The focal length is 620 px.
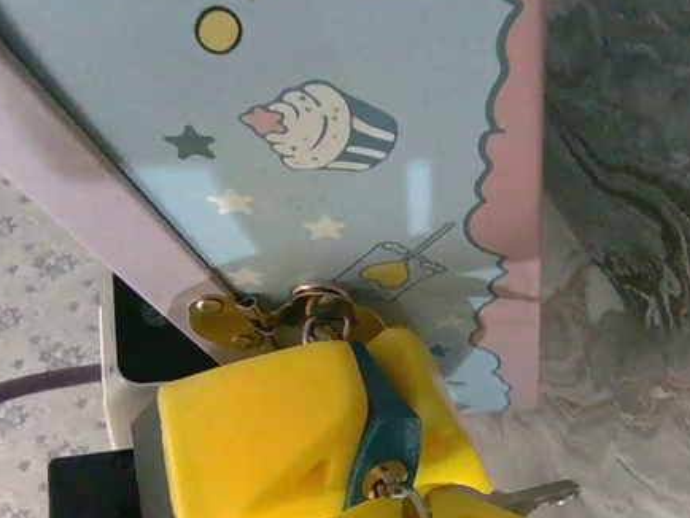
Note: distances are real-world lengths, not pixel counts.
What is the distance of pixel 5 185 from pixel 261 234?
0.810 m

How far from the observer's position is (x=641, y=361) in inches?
6.62

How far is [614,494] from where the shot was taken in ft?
0.631

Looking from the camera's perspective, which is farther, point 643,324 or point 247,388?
point 643,324

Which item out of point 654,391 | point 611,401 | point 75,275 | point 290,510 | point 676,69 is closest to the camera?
point 290,510

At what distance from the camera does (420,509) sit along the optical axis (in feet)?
0.281

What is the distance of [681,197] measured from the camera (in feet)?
0.468

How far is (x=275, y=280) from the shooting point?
110 mm

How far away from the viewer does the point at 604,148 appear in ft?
0.570

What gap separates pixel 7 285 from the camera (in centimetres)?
76.7

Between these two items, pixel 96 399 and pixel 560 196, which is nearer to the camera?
pixel 560 196

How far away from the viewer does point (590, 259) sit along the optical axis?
19.0 centimetres

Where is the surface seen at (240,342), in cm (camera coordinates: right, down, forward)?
(-2.0, 1.6, 12.1)

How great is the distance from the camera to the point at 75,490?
145 millimetres

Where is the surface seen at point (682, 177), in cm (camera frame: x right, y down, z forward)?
(8.0, -2.0, 14.1)

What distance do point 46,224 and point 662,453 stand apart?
0.777 m

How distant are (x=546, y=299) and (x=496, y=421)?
0.103 metres

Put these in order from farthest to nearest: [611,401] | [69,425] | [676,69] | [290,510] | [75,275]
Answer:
[75,275] → [69,425] → [611,401] → [676,69] → [290,510]

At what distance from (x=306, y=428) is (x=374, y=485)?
1.4cm

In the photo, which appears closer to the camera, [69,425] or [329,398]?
[329,398]

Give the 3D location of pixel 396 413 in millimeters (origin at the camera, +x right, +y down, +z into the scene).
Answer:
(8, 24, 96)

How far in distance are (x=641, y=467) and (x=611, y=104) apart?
0.107 meters

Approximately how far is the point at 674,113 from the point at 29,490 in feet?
2.483
